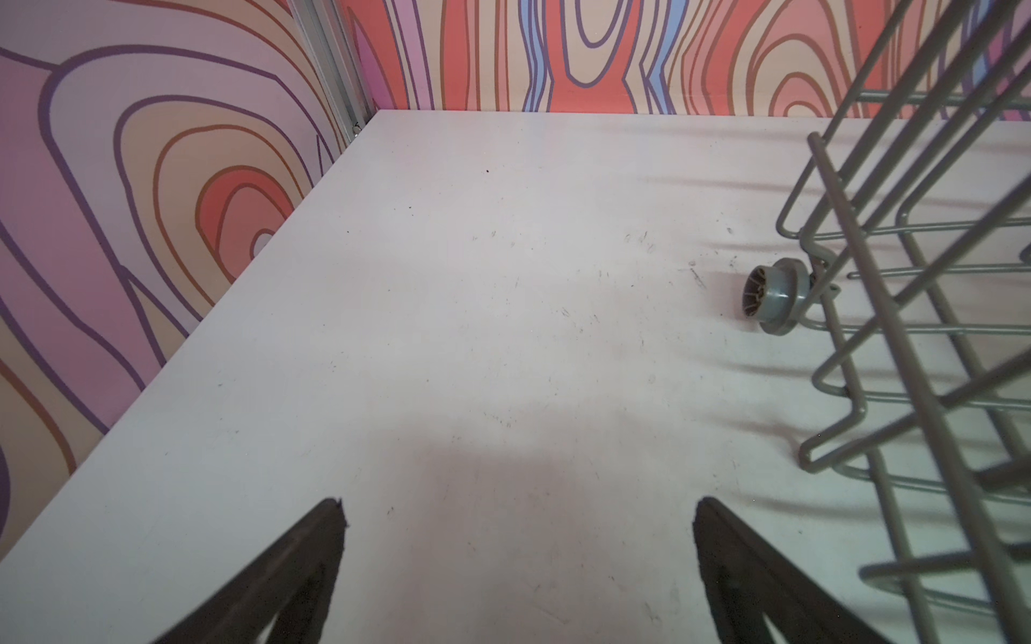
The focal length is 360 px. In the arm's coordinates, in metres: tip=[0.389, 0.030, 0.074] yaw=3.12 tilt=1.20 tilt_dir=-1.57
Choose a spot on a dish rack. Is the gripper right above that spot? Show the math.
Dish rack: pixel (785, 287)
Where the gripper would land: (522, 569)
Offset right in the picture: about 0.128 m
Offset up in the picture: about 0.098 m
Picture right, in the arm's axes = (cos(yaw), sin(yaw)) = (cos(3.12), sin(3.12)) = (-1.000, 0.022)
Picture up, in the arm's axes = (-sin(yaw), cos(yaw)) = (-0.022, -1.000)
Move = offset right * picture right + offset up * picture up = 0.128 * (-1.000, 0.022) + 0.098 * (-0.022, -1.000) = (-0.130, -0.095) m
Target = tip + move = (0.389, 0.030) + (-0.130, -0.095) = (0.259, -0.065) m
Length of the move = sqrt((-0.130)^2 + (-0.095)^2) = 0.161 m
Lined up (within 0.02 m)? 0.161 >= 0.02, so no
